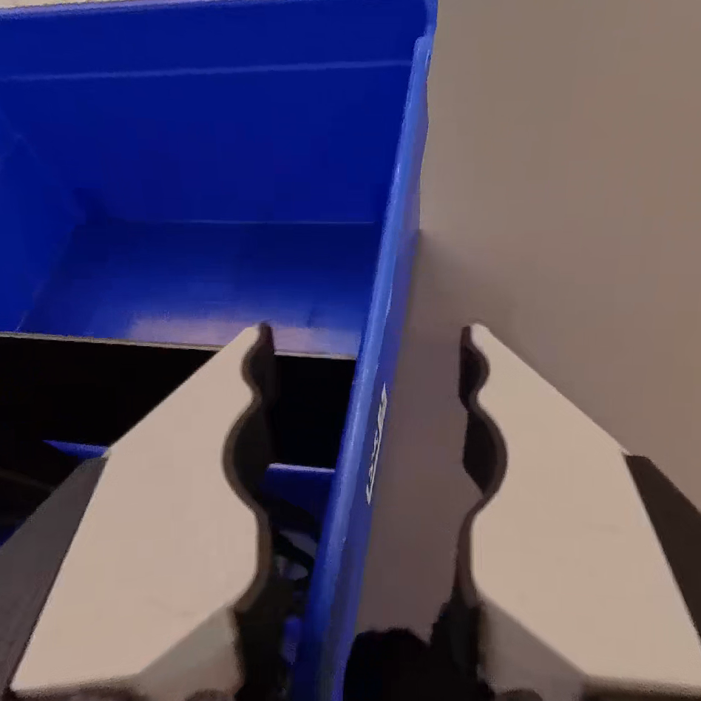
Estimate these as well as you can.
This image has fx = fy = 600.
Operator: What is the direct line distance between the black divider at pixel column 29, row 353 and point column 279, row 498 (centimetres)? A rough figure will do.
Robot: 9 centimetres
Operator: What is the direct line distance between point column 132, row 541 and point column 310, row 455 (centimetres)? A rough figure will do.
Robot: 12 centimetres
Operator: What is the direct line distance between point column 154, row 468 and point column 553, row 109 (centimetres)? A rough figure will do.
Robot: 32 centimetres
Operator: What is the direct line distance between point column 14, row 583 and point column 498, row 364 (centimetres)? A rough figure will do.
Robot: 9 centimetres
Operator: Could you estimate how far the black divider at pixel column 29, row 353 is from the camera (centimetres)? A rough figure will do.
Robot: 18 centimetres
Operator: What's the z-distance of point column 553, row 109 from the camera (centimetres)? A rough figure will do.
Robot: 33 centimetres
